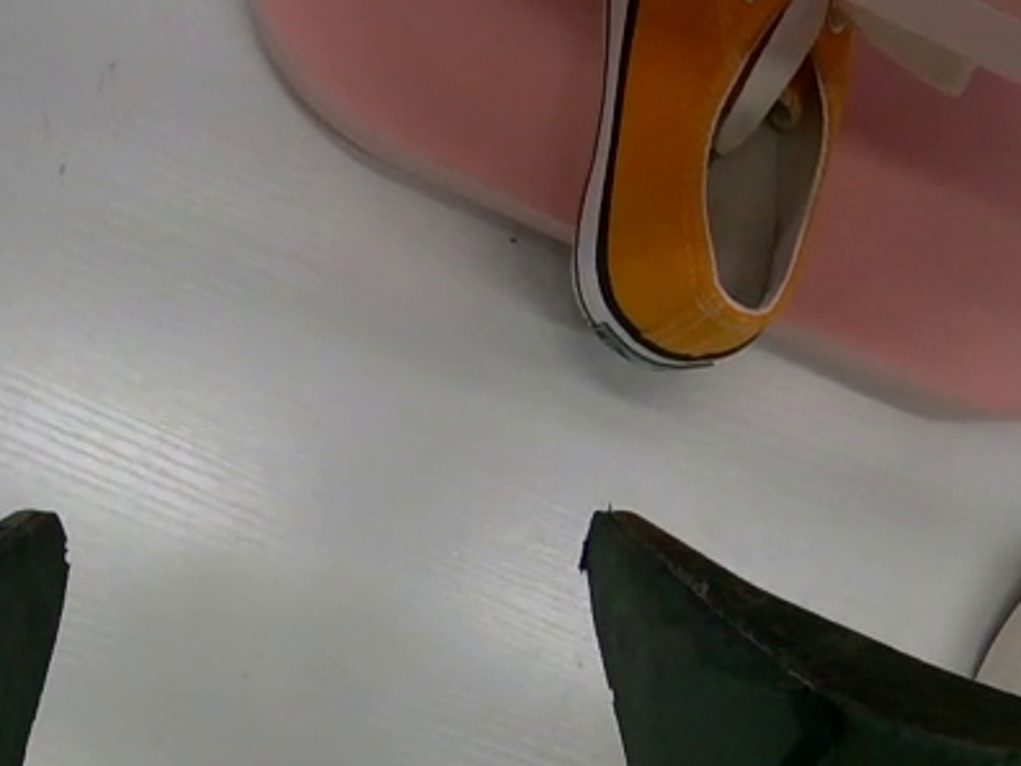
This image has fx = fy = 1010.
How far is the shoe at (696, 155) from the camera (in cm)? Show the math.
True size ≈ 6.8 cm
Endpoints: (600, 144), (823, 171)
Apparent size = sqrt((823 - 600)^2 + (171 - 144)^2) = 225 px
Depth = focal length * true size / apparent size = 1010 * 6.8 / 225 = 30.5 cm
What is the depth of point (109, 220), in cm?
35.2
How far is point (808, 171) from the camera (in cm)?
29.9
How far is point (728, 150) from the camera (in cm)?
31.3
